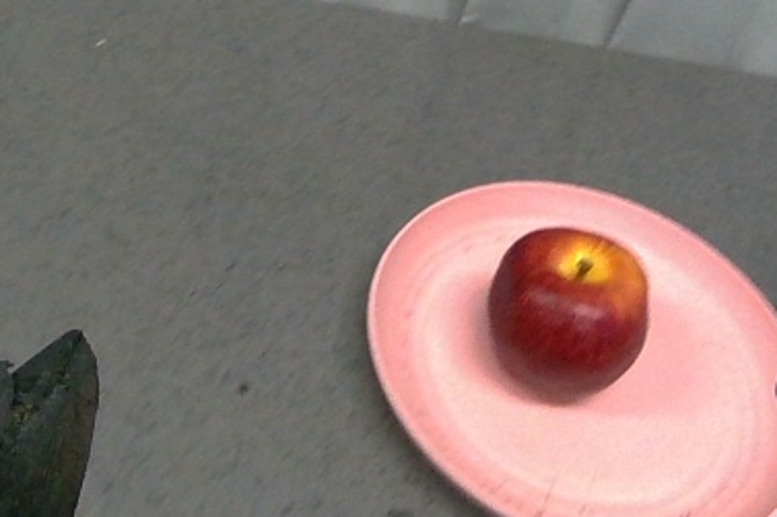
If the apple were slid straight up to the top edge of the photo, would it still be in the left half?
no
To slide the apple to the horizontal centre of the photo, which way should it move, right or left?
left
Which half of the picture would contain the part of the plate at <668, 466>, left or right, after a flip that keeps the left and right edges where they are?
right
